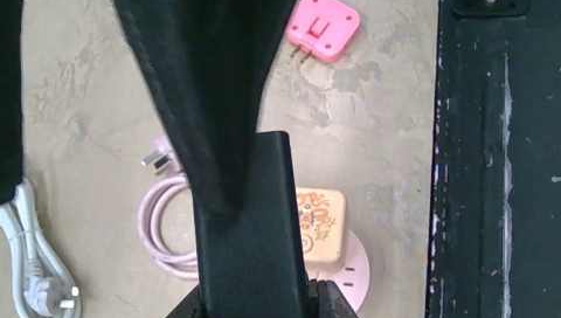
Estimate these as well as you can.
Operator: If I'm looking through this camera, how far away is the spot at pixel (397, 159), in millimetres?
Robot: 464mm
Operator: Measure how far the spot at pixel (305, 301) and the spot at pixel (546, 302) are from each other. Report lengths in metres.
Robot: 0.364m
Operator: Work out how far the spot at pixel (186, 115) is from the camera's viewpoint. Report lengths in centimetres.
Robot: 9.2cm
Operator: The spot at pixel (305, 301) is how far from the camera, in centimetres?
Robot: 11.3cm
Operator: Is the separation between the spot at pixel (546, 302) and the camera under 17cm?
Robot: no
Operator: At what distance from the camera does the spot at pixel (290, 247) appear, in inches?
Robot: 4.6in
